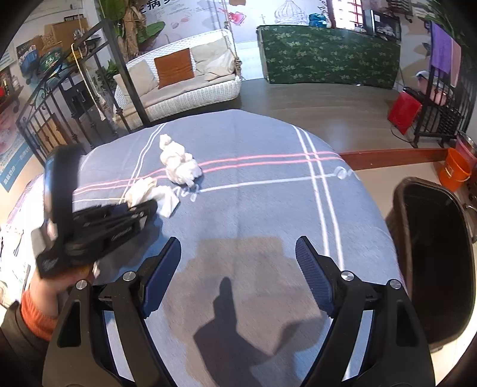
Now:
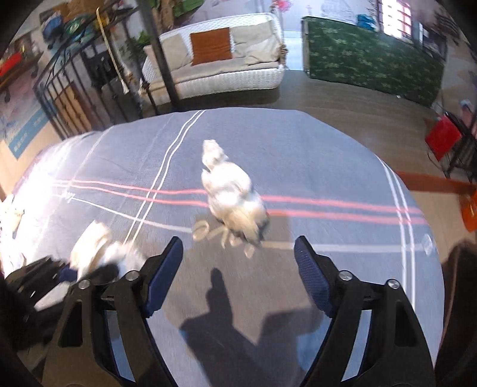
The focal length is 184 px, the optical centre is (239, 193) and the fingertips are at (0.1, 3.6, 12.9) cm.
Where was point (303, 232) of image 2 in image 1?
[226, 177]
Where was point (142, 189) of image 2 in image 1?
[125, 180]
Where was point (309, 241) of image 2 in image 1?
[230, 182]
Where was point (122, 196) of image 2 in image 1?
[110, 189]
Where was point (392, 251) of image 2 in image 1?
[300, 179]
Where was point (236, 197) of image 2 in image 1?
[178, 161]
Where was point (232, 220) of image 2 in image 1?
[177, 175]
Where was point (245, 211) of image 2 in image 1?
[185, 169]
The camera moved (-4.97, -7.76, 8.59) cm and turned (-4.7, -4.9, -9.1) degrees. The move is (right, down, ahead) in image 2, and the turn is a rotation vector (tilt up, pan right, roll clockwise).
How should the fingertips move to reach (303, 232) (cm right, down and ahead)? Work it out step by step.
Match in image 1: (226, 177)
Lens distortion: small
Corrected for the turn = (226, 177) rotated by (4.7, 4.9, 9.1) degrees = (246, 161)
Disparity in y = 161 - 232 = -71 px
Pixels from centre = 161 - 193 = -32 px
Depth = (focal length · move down - pixels from centre · move ahead) / disparity = (184 · (-7.76) - (-32) · 8.59) / (-71) = (-1427.84 - (-274.88)) / (-71) = -1152.96 / (-71) = 16.2 cm
Right of the camera ≈ 6.1 cm
Down from the camera ≈ 3.6 cm
Offset = (right, down, depth) - fingertips = (6.1, 3.6, 16.2) - (0.1, 3.6, 12.9) = (6.0, 0.0, 3.3) cm
Would closing now pinch that exact spot? no
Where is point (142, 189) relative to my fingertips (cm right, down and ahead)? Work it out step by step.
Match in image 1: (125, 180)
Lens distortion: too large to triangulate
Estimated depth ≈ 23.2 cm
Right of the camera ≈ -13.5 cm
Down from the camera ≈ -0.6 cm
Offset = (right, down, depth) - fingertips = (-13.5, -0.6, 23.2) - (0.1, 3.6, 12.9) = (-13.6, -4.2, 10.3) cm
Would closing now pinch that exact spot? no
